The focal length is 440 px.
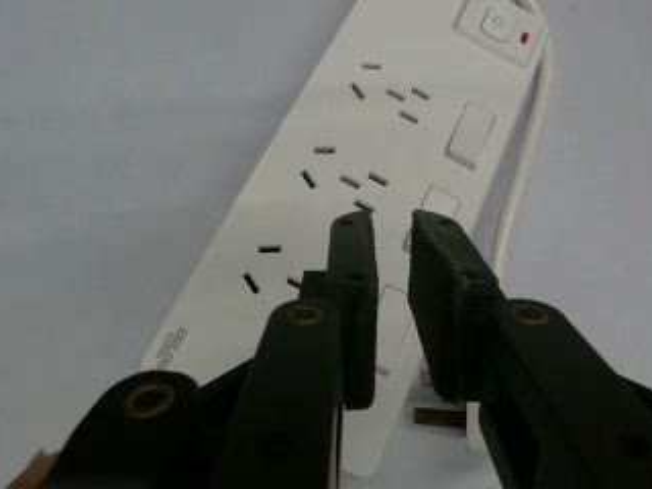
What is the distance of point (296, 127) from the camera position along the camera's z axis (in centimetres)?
17.2

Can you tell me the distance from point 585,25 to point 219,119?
0.677 feet

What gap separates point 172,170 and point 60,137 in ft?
0.147

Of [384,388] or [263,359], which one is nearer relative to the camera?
[263,359]

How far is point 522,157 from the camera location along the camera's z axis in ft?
0.621

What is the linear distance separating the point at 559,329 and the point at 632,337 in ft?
0.548

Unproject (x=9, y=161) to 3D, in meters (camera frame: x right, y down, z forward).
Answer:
(-0.122, -0.032, 0.180)

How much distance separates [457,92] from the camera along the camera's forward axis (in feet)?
0.604

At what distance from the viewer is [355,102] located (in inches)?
6.97

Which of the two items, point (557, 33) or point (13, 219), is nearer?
point (13, 219)

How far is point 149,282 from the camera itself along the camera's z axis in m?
0.175

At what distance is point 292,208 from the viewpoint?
0.163m

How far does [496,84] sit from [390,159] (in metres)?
0.063

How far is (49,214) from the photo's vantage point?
176 millimetres

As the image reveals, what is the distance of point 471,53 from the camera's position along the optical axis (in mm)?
190

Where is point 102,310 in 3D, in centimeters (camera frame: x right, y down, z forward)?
(-8.2, 2.5, 17.0)

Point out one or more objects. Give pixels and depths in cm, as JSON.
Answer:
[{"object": "red lamp", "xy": [524, 37], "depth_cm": 19.4}]

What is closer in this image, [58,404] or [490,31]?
[58,404]
